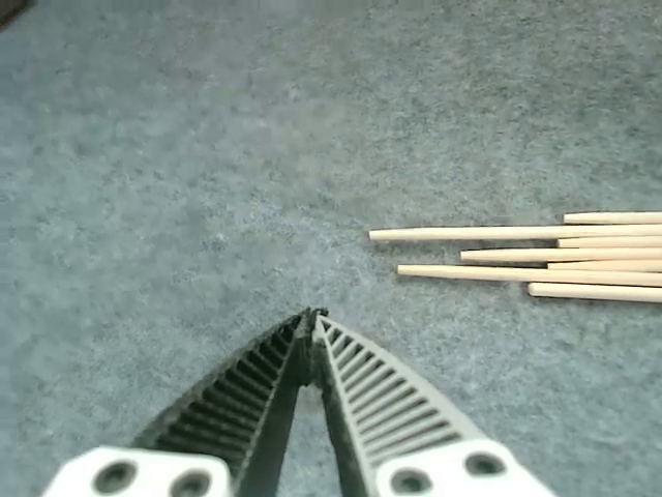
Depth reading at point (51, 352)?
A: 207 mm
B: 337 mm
A: 207 mm
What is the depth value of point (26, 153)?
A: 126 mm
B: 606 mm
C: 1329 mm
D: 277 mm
D: 277 mm
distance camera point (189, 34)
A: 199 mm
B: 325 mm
B: 325 mm
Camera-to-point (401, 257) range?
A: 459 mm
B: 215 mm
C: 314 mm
B: 215 mm
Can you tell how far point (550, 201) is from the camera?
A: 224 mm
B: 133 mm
A: 224 mm
